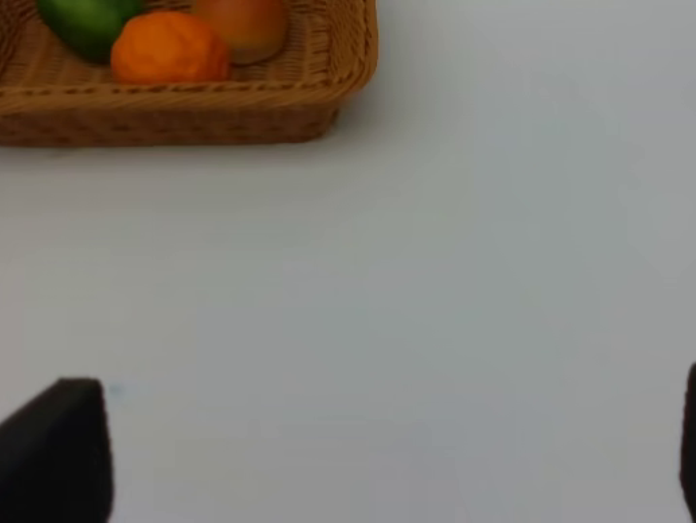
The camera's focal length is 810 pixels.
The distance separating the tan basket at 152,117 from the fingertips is 41.9 centimeters.
